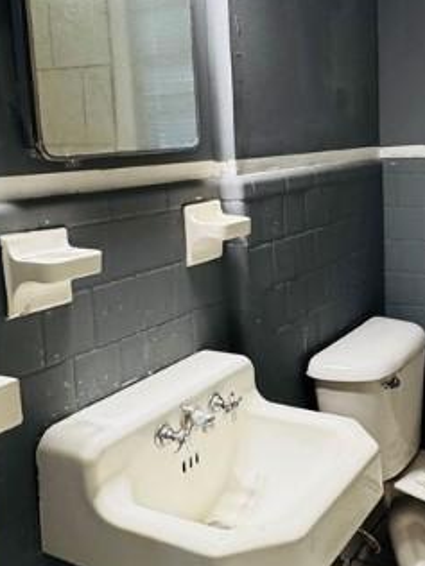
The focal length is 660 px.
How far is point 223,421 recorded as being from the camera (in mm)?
1357

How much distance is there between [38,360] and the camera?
1.12m

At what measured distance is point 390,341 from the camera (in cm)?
188

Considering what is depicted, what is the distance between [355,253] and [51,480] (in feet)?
3.92

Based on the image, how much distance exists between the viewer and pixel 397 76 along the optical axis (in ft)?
6.75

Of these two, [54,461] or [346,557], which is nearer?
[54,461]

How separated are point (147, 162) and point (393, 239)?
1.15m

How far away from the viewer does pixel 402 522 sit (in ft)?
6.41

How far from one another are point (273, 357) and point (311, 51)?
0.81 metres

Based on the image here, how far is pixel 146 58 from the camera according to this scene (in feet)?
4.11

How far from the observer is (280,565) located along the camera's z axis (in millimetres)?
972

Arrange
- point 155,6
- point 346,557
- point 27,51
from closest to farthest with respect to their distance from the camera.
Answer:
1. point 27,51
2. point 155,6
3. point 346,557

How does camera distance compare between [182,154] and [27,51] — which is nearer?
[27,51]

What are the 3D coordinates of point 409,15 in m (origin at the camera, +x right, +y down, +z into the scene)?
(0.63, -0.86, 2.00)

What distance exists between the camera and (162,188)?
132 centimetres

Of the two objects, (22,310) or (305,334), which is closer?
(22,310)

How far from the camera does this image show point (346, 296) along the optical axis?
1.97 metres

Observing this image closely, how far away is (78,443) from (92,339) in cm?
19

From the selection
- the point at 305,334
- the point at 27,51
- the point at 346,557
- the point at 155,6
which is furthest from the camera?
the point at 346,557

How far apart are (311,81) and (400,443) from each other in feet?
3.48

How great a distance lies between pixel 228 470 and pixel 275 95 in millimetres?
867

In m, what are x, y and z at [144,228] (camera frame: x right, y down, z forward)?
(-0.12, -0.11, 1.28)

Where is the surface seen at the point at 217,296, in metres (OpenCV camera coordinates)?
(0.02, 0.03, 1.49)
